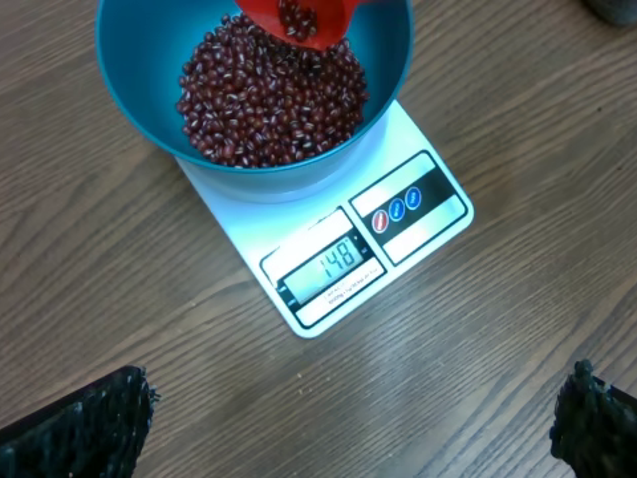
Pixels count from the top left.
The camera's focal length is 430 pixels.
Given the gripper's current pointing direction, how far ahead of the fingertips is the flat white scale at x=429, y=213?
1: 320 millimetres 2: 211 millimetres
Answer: 2
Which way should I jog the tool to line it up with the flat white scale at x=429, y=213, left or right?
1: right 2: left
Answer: 1
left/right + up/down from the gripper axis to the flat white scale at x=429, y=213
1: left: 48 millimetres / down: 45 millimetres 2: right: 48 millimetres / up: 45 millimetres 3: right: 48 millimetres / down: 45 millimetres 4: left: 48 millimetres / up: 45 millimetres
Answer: 3
